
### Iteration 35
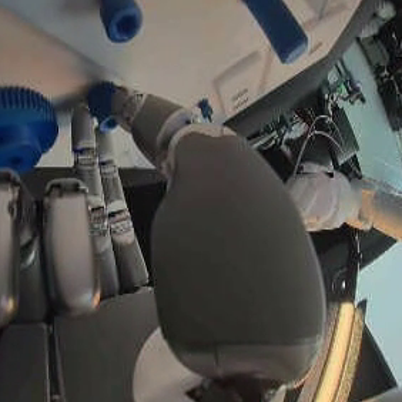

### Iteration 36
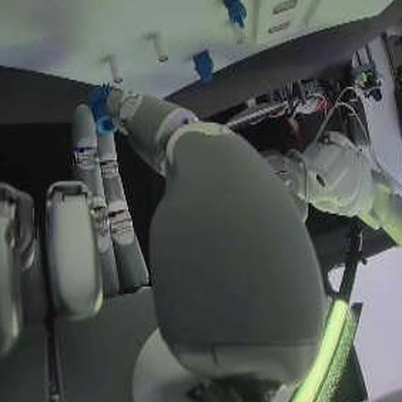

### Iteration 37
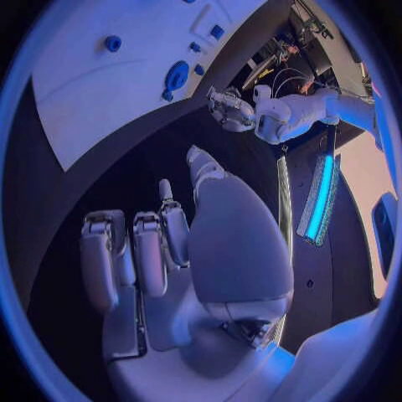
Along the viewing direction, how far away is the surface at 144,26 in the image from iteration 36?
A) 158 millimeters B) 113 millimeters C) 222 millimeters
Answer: B
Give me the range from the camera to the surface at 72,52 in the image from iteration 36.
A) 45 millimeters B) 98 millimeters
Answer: B
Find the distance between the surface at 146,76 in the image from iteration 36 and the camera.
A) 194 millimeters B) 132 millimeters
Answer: A
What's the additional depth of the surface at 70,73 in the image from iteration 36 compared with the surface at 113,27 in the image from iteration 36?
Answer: 21 millimeters
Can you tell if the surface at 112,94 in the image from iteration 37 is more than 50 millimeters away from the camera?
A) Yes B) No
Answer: A
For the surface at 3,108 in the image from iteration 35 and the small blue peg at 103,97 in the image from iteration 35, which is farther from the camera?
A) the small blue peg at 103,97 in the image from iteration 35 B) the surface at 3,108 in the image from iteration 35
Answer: A
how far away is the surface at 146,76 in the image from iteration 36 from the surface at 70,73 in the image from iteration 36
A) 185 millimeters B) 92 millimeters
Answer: B
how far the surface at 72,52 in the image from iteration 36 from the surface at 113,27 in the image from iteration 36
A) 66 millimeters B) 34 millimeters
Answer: B
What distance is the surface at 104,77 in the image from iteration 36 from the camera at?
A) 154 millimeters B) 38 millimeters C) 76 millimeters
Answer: A
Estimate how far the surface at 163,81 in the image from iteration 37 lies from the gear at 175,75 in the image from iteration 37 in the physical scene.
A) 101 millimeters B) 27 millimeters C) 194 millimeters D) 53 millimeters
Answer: B
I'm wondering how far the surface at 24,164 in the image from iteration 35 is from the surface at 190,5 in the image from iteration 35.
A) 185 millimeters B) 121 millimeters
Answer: B
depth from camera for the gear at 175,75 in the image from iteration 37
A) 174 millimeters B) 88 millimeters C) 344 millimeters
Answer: A
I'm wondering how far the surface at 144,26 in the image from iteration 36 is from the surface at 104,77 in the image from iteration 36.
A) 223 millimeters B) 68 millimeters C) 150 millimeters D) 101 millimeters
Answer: B
